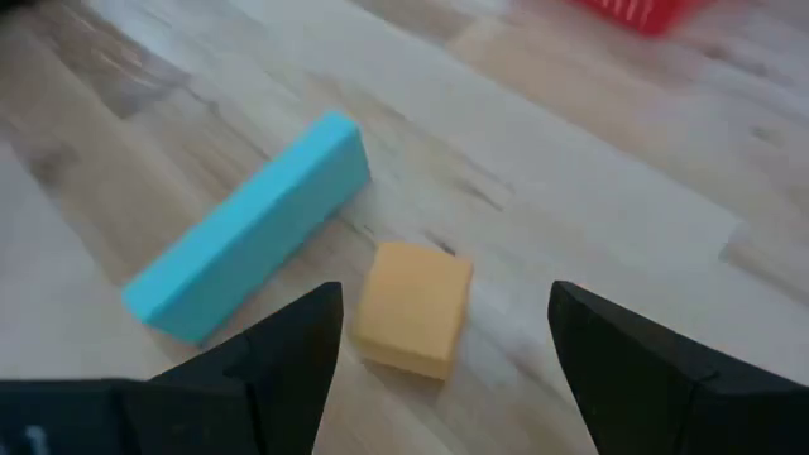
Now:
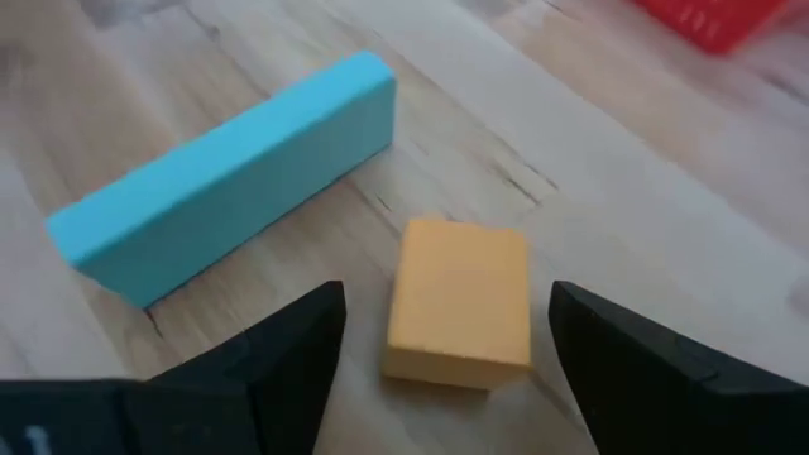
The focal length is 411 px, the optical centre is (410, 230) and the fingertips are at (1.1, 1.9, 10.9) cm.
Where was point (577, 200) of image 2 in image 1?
[533, 199]
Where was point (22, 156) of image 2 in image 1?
[87, 240]
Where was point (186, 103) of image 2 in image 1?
[203, 173]
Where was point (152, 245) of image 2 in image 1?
[195, 299]
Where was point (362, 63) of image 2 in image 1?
[327, 125]
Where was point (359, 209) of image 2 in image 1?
[350, 238]
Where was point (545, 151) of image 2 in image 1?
[502, 159]
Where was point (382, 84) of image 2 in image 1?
[345, 140]
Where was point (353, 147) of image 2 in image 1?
[333, 192]
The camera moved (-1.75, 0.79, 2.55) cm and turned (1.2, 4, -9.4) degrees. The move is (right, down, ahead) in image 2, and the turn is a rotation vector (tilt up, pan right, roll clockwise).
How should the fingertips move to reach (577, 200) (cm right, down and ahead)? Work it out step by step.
In image 1: (533, 199)
Lens distortion: small
With the camera's turn undone = (533, 199) rotated by (-1.2, -4, 9.4) degrees = (505, 226)
Parallax in x = 505 - 577 = -72 px
Pixels from centre = 505 - 410 = 95 px
Depth = (focal length * move right - pixels from centre * move ahead) / parallax = (411 * (-1.75) - 95 * 2.55) / (-72) = (-719.25 - 242.25) / (-72) = -961.5 / (-72) = 13.4 cm
Right of the camera = (x - centre x) * depth / focal length = (577 - 410) * 13.4 / 411 = 5.4 cm
Down from the camera = (y - centre y) * depth / focal length = (200 - 230) * 13.4 / 411 = -1.0 cm
Offset = (right, down, depth) - fingertips = (5.4, -1.0, 13.4) - (1.1, 1.9, 10.9) = (4.3, -2.9, 2.5) cm
Would the fingertips close on that exact spot? no
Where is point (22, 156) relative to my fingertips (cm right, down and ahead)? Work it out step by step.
In image 1: (87, 240)
Lens distortion: small
With the camera's turn undone = (87, 240) rotated by (-1.2, -4, 9.4) degrees = (40, 191)
Parallax in y = 191 - 156 = 35 px
Pixels from centre = 191 - 230 = -39 px
Depth = (focal length * move down - pixels from centre * move ahead) / parallax = (411 * 0.79 - (-39) * 2.55) / 35 = (324.69 - (-99.45)) / 35 = 424.14 / 35 = 12.1 cm
Right of the camera ~ -11.6 cm
Down from the camera ~ -2.2 cm
Offset = (right, down, depth) - fingertips = (-11.6, -2.2, 12.1) - (1.1, 1.9, 10.9) = (-12.7, -4.1, 1.2) cm
Would the fingertips close on that exact spot? no
